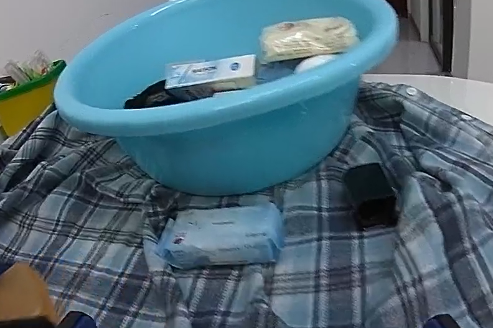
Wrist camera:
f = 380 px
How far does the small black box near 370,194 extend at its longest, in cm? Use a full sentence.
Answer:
The estimate for the length of the small black box near 370,194 is 4.5 cm.
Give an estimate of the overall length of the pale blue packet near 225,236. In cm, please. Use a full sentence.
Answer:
A ruler laid along the pale blue packet near 225,236 would read about 8.8 cm.
